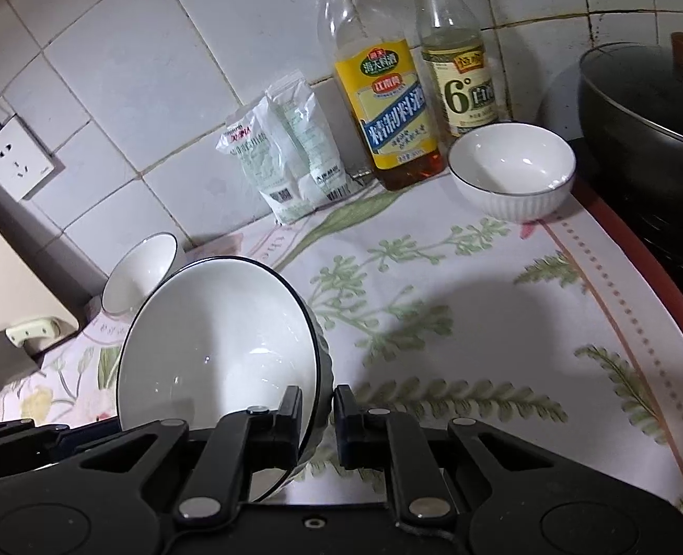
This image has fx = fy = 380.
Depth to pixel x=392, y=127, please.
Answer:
0.37 meters
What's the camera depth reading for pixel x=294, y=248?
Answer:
0.42 meters
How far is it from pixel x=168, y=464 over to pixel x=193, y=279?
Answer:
0.12 meters
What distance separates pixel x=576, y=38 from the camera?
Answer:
0.36 meters
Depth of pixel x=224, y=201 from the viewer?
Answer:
0.46 meters
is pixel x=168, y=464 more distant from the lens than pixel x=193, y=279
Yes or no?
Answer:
No
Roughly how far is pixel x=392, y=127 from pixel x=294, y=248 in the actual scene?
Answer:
0.16 meters
